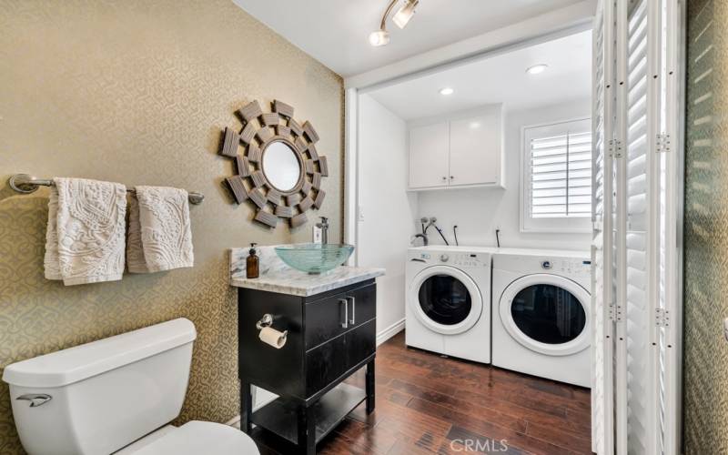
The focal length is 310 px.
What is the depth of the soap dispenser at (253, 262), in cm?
162.5
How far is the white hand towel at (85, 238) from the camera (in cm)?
104.0
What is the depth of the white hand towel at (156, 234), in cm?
123.0
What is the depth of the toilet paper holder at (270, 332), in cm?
134.6
